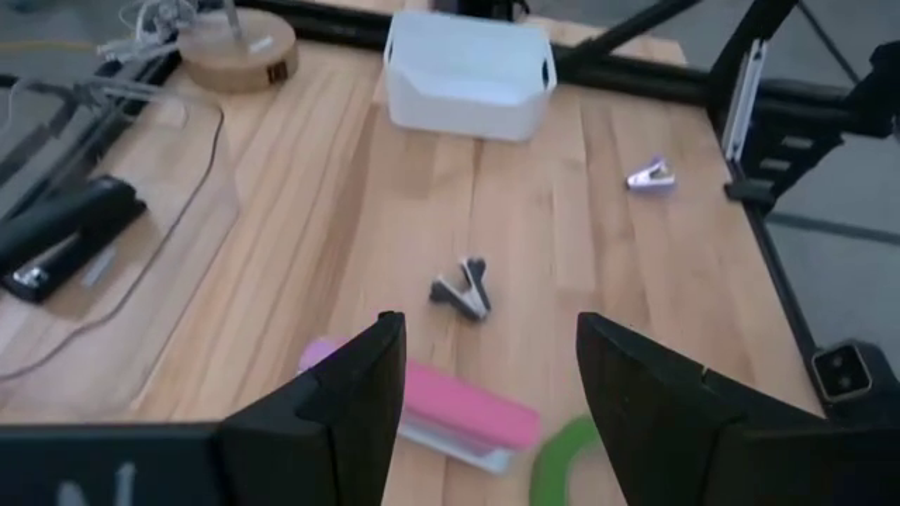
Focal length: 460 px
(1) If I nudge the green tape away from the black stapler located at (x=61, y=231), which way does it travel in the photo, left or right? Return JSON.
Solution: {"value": "right"}
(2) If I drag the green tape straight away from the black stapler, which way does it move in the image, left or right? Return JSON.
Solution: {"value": "right"}
